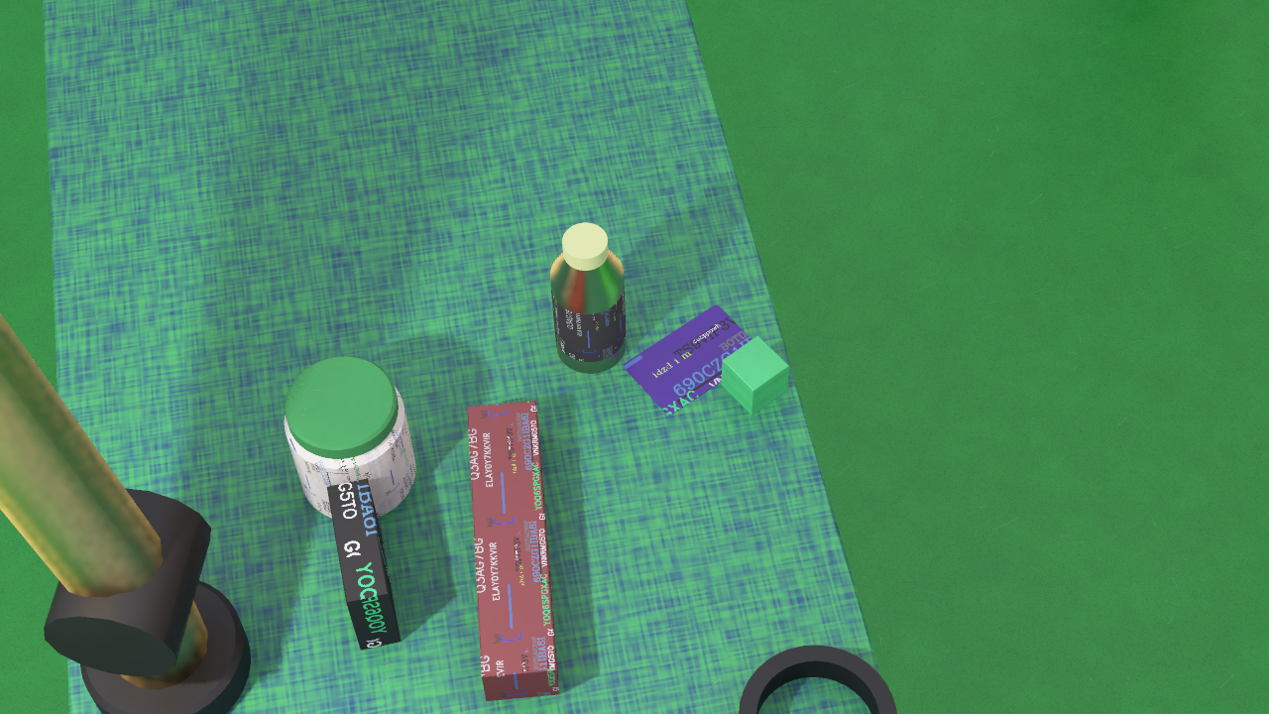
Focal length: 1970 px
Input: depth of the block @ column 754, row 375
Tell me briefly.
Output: 1.35 metres or so.
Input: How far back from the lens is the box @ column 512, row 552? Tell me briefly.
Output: Somewhere near 1.27 metres.
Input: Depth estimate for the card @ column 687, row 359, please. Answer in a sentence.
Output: The depth is 1.39 metres.
